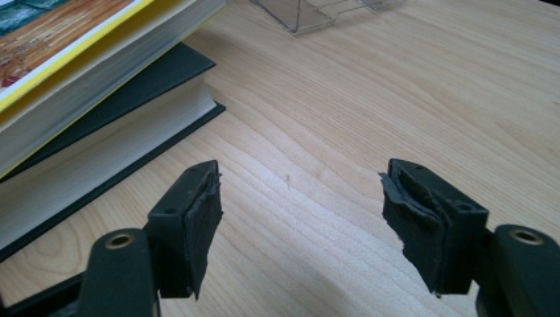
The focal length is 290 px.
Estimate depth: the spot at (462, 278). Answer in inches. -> 2.7in
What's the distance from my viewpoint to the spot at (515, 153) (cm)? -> 18.0cm
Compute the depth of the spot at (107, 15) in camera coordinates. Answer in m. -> 0.140m
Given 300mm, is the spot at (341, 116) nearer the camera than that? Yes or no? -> yes
